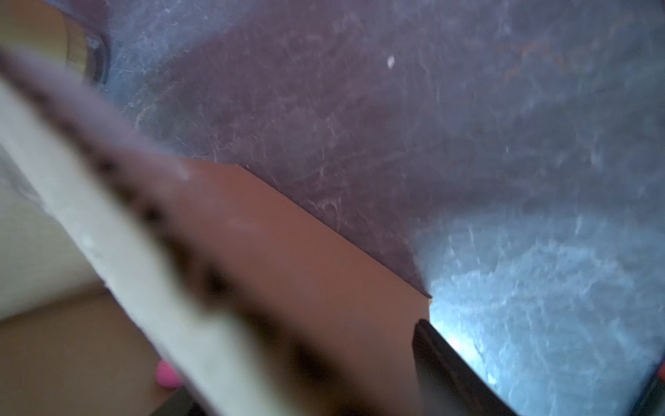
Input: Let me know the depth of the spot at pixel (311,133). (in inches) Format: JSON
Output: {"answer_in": 9.0}
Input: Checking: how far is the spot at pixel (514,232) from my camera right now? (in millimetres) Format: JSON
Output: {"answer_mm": 168}
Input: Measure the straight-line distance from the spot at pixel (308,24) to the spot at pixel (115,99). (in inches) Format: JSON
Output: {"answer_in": 12.7}
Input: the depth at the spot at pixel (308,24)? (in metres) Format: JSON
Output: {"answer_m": 0.228}
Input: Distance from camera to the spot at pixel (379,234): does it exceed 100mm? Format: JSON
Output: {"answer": true}
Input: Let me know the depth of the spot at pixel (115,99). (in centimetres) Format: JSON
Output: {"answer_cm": 34.9}
